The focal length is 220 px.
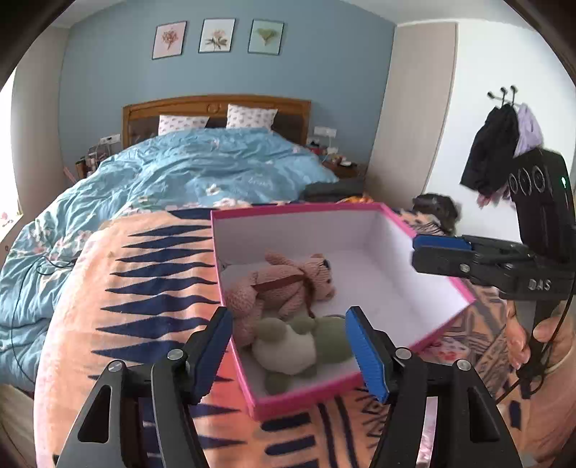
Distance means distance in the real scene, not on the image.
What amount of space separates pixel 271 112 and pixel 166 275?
174.6cm

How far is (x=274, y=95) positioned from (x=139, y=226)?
182.3 centimetres

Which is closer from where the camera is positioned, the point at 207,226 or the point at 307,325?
the point at 307,325

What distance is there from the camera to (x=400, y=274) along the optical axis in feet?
1.12

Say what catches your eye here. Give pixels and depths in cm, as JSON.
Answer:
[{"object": "brown ribbon", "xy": [277, 283], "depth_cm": 24.6}]

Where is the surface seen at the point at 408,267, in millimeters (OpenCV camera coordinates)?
(192, 22, 323)

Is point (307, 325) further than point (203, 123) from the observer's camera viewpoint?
No

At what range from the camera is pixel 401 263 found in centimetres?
33.6

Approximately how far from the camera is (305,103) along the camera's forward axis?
1.68 metres

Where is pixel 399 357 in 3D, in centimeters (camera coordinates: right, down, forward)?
(3.9, 3.7, 6.7)

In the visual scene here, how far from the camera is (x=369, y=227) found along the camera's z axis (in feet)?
1.27

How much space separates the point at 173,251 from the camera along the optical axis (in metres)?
0.35

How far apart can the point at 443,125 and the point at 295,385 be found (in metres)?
2.00

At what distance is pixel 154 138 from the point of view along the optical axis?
1262 mm

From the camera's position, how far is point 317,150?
1.96 meters

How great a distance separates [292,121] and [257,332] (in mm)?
1966

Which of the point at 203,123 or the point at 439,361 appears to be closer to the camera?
the point at 439,361

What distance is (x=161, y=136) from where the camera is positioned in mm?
1289
